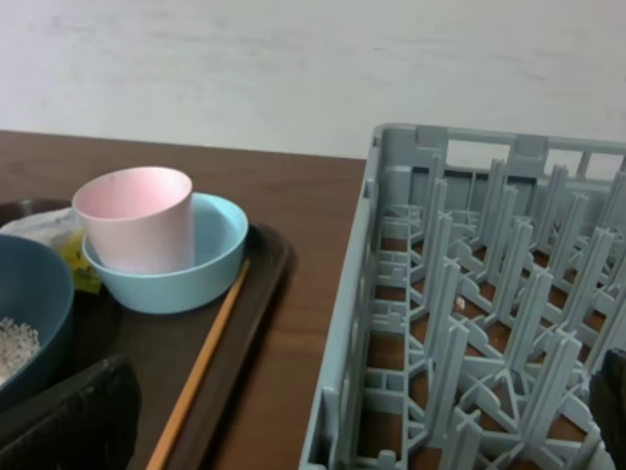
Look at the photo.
**Question:** Wrist camera view: which way, up or down, to aim the gripper at the stick at pixel <185, 399>?
A: up B: down
**Answer:** B: down

**Question:** right shift needed to reach the stick at pixel <185, 399>?
A: Yes B: No
**Answer:** B: No

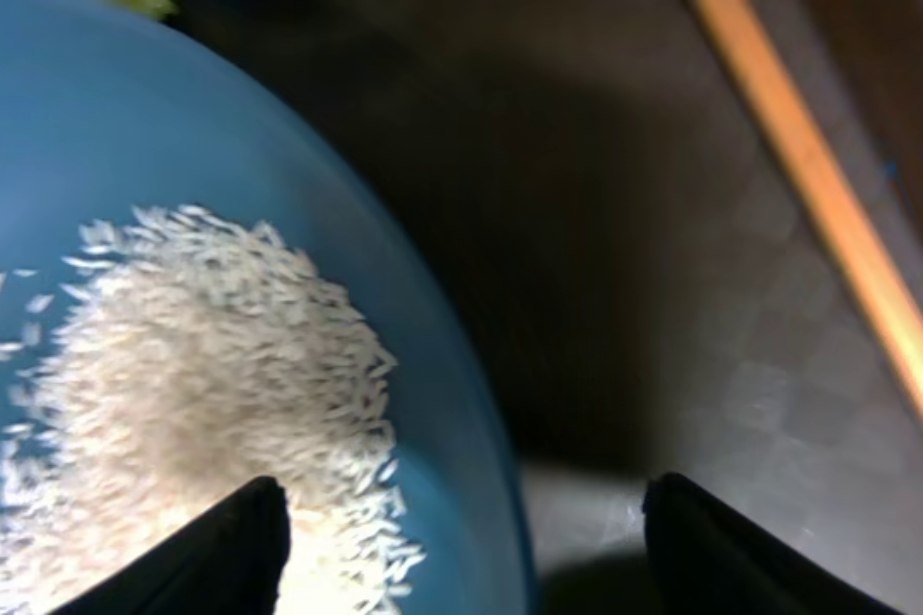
**Question:** right shift needed to reach the rice at pixel <209, 385>?
A: No B: Yes
**Answer:** A: No

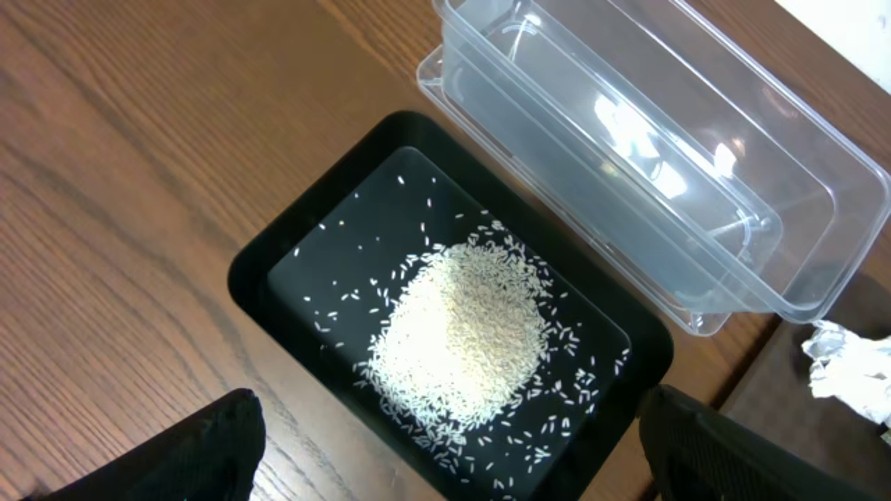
**Question:** right shift needed to reach the black tray at pixel <409, 150>?
A: Yes B: No
**Answer:** B: No

